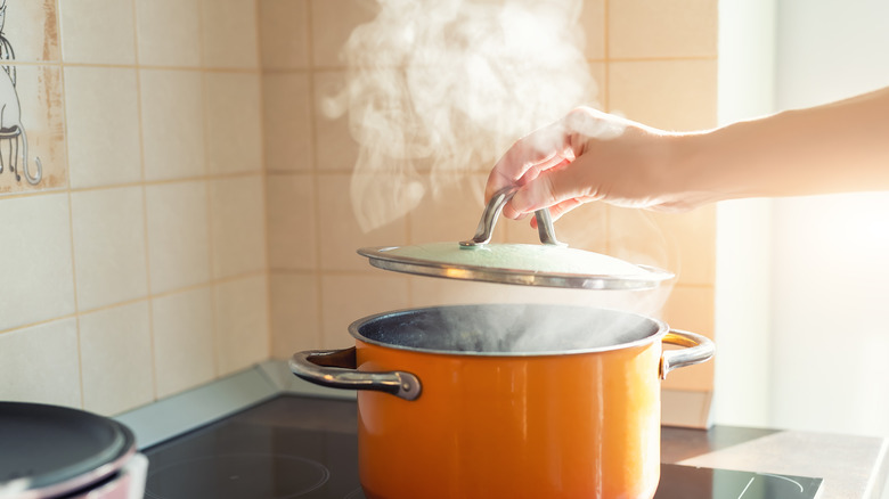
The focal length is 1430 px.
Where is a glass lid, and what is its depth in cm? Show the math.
Location: (515, 259)
Opposite edges: (358, 250), (673, 275)
Size in the image = sqrt((673 - 358)^2 + (275 - 250)^2) = 316 px
True size ≈ 21.5 cm
Depth = focal length * true size / size in the image = 1430 * 21.5 / 316 = 97.3 cm
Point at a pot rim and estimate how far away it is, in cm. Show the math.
Location: (474, 353)
Opposite edges: (349, 330), (666, 333)
Size in the image = sqrt((666 - 349)^2 + (333 - 330)^2) = 317 px
True size ≈ 22.0 cm
Depth = focal length * true size / size in the image = 1430 * 22.0 / 317 = 99.2 cm
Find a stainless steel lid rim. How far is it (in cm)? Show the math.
Location: (513, 273)
Opposite edges: (358, 253), (670, 278)
Size in the image = sqrt((670 - 358)^2 + (278 - 253)^2) = 313 px
True size ≈ 21.1 cm
Depth = focal length * true size / size in the image = 1430 * 21.1 / 313 = 96.4 cm
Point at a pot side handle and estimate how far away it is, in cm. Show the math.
Location: (349, 374)
Opposite edges: (291, 360), (421, 390)
Size in the image = sqrt((421 - 291)^2 + (390 - 360)^2) = 133 px
True size ≈ 8.9 cm
Depth = focal length * true size / size in the image = 1430 * 8.9 / 133 = 95.7 cm
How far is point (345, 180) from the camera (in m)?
1.40
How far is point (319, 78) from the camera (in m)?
1.40
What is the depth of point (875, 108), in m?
0.95
